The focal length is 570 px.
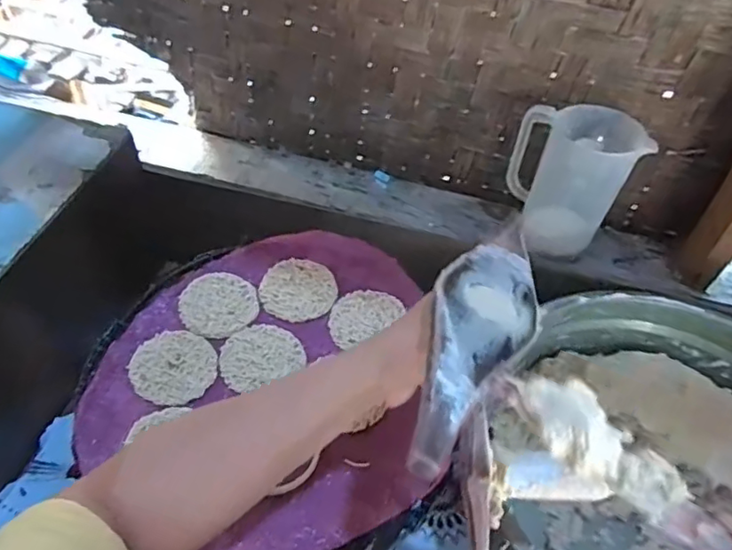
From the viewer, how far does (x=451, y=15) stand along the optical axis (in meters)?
0.730

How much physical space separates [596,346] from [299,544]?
1.545 ft

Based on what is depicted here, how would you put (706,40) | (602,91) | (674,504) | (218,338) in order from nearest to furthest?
(674,504) < (218,338) < (706,40) < (602,91)

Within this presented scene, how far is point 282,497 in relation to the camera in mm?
459

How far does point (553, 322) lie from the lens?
688mm

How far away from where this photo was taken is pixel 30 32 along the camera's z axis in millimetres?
1139

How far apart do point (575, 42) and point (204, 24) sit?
51.3cm

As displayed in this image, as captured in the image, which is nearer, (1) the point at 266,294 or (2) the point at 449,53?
(1) the point at 266,294

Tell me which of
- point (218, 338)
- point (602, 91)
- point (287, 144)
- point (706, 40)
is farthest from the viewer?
point (287, 144)

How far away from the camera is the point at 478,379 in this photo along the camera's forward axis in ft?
1.006

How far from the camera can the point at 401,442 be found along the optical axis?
493mm

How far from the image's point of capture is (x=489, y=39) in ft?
2.429

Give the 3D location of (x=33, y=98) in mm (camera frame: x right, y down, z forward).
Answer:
(-591, -313, 994)

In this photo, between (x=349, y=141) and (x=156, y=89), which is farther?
(x=156, y=89)

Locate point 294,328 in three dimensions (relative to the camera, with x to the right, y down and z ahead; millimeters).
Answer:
(-74, 55, 572)

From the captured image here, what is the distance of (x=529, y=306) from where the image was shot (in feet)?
1.245

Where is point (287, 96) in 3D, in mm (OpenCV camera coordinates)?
(-122, -272, 887)

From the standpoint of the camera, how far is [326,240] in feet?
2.137

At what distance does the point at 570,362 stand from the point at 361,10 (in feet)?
1.686

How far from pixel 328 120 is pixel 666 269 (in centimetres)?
54.8

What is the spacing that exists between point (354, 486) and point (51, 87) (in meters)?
0.990

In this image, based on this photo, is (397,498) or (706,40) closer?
(397,498)

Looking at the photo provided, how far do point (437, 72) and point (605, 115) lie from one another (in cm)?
22.0
